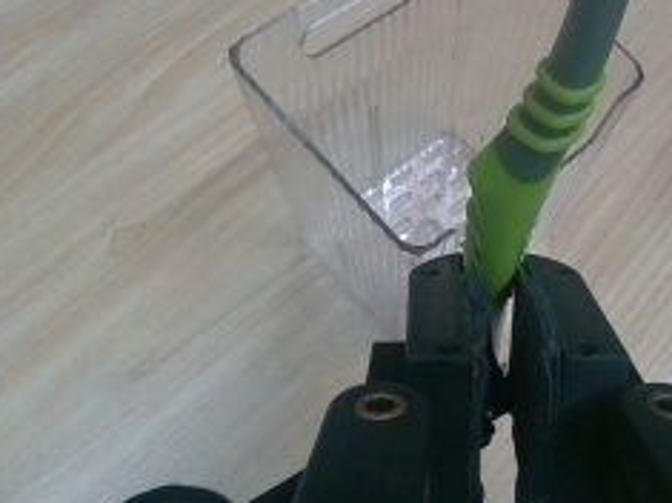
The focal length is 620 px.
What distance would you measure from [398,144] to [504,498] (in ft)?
0.551

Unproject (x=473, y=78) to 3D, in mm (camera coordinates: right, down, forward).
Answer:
(63, -79, 283)

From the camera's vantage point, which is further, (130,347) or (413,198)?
(413,198)

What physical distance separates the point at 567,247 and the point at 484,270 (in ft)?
0.689

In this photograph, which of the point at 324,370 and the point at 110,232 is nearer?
the point at 324,370

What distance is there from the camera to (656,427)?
0.063 m

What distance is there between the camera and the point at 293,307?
286 millimetres

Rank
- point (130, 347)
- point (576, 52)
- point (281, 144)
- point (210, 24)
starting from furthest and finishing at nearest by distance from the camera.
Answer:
point (210, 24)
point (130, 347)
point (281, 144)
point (576, 52)

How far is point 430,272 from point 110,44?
315 millimetres

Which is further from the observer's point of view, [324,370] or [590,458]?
[324,370]

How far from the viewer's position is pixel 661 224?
291 mm

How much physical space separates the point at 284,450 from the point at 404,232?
114 mm

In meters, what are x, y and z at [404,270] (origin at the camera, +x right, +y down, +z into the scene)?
(0.022, 0.006, 0.192)

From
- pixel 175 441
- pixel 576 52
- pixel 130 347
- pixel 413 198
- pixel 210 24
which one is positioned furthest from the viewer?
pixel 210 24

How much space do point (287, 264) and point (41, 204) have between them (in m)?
0.122

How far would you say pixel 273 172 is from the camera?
320mm

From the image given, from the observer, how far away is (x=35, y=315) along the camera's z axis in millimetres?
294

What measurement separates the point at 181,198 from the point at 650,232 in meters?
0.231

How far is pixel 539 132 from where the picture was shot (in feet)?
0.258

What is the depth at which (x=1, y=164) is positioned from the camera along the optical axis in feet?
1.094

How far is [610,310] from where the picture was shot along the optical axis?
27.3 centimetres

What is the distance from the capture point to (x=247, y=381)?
272mm

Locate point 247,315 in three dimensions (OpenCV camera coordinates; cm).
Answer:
(-3.8, 2.9, 28.6)
